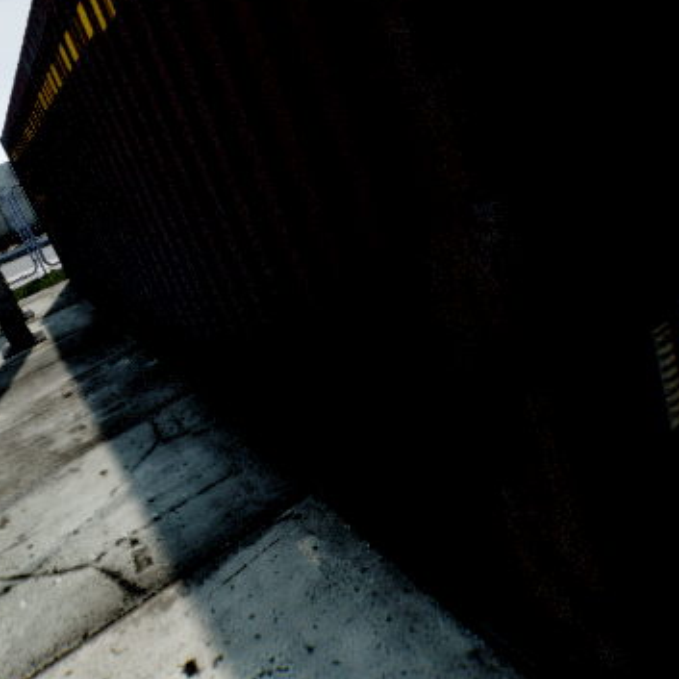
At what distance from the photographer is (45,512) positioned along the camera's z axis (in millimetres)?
3896

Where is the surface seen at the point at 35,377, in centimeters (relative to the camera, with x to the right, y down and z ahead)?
(-345, 42, 666)

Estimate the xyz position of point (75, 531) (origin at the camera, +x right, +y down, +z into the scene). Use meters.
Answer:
(-1.57, 1.13, 3.58)

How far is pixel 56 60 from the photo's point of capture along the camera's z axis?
157 inches

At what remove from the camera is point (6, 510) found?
408 cm

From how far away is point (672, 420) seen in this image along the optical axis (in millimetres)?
1753

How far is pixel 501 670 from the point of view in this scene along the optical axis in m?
2.11

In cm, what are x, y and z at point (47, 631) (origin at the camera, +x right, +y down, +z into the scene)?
(-140, 137, 289)

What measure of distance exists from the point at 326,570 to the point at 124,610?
0.99 meters

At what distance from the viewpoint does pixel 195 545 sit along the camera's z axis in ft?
10.3

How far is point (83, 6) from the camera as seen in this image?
292 cm

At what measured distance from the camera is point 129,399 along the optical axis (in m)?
5.18

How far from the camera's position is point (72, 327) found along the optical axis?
824 centimetres

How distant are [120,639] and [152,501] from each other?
39.1 inches

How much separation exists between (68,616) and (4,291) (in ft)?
20.3

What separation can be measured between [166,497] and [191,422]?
85 centimetres
